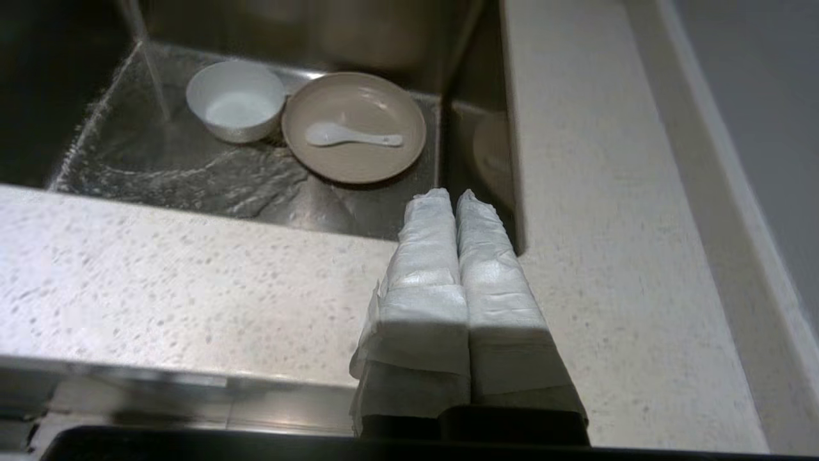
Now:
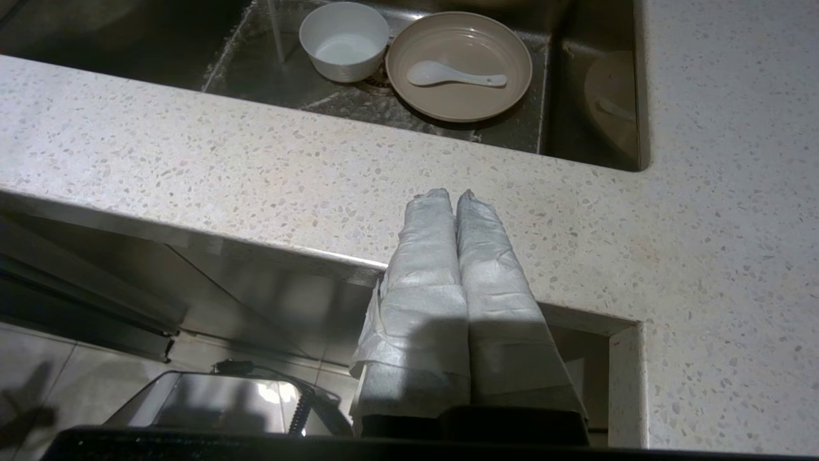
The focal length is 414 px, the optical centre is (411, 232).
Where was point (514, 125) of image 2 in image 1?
[412, 184]
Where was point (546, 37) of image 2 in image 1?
[437, 97]
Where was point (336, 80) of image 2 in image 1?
[230, 141]
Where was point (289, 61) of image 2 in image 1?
[176, 121]
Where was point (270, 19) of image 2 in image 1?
[150, 73]
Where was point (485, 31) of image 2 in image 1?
[380, 92]
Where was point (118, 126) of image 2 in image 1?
out of view
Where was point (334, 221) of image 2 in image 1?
[230, 335]
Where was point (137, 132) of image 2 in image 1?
out of view
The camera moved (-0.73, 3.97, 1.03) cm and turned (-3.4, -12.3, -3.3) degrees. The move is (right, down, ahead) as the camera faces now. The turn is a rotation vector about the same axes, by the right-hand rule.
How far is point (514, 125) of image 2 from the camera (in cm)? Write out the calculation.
Same point in image 1: (412, 184)
Lens distortion: small
With the camera's turn undone = (412, 184) rotated by (3.4, 12.3, 3.3) degrees = (506, 160)
Parallax in y = 160 - 125 = 35 px
Pixels from centre = 160 - 232 = -72 px
Depth = (focal length × move down - pixels from centre × move ahead) / parallax = (414 × 3.97 - (-72) × 1.03) / 35 = (1643.58 - (-74.16)) / 35 = 1717.74 / 35 = 49.1 cm
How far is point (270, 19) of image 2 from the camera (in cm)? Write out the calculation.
Same point in image 1: (150, 73)
Lens distortion: small
With the camera's turn undone = (150, 73) rotated by (3.4, 12.3, 3.3) degrees = (265, 50)
Parallax in y = 50 - 19 = 31 px
Pixels from centre = 50 - 232 = -182 px
Depth = (focal length × move down - pixels from centre × move ahead) / parallax = (414 × 3.97 - (-182) × 1.03) / 31 = (1643.58 - (-187.46)) / 31 = 1831.04 / 31 = 59.1 cm
